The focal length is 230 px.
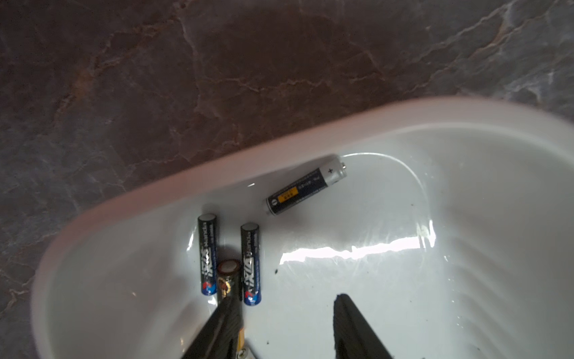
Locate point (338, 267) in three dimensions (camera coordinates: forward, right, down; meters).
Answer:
(0.124, 0.028, 0.045)

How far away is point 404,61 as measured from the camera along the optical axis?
100mm

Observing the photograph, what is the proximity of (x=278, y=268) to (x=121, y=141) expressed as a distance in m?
0.107

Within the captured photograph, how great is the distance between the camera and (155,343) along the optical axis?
4.11 inches

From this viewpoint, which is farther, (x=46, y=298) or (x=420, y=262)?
(x=420, y=262)

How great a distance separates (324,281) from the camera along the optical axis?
12.7cm

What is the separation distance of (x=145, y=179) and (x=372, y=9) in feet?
0.446

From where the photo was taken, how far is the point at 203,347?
68 mm

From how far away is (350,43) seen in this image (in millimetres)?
100

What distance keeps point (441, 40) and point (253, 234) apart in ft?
0.387

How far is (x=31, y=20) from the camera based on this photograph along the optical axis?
0.362ft

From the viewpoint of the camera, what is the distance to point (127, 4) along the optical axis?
4.11 inches

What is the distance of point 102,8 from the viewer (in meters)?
0.106

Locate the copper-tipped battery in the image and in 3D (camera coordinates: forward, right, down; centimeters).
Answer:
(227, 274), at (12.0, -3.1, 4.7)

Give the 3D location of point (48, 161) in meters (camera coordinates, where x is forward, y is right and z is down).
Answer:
(0.129, -0.136, -0.010)

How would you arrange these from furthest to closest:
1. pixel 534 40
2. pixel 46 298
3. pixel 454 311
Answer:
pixel 454 311
pixel 534 40
pixel 46 298

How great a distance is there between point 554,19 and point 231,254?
0.175 m

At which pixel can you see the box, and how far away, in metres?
[209, 173], 0.050 metres

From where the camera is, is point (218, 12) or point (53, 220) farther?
point (53, 220)
